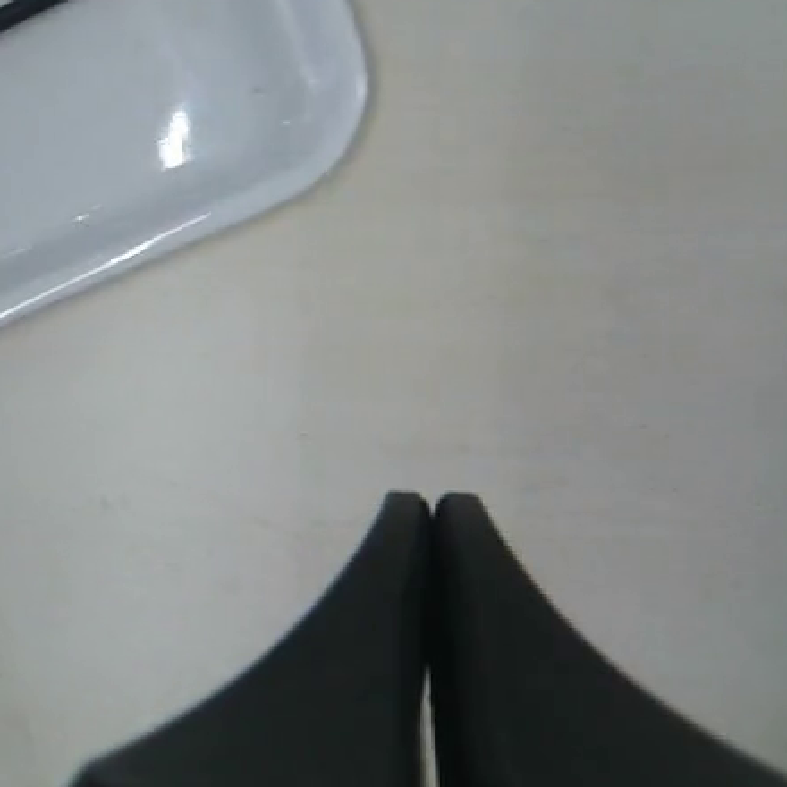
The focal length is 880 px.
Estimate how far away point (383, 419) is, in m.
0.244
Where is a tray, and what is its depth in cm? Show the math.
Position in the image: (183, 97)
Endpoints: (19, 29), (124, 268)
Apparent size = √((124 − 19)² + (268 − 29)²) = 261 px
Actual size ≈ 6.7 cm
Depth = focal length × actual size / apparent size = 880 × 6.7 / 261 = 22.6 cm
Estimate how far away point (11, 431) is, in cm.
24.0
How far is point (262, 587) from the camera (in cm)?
24.6
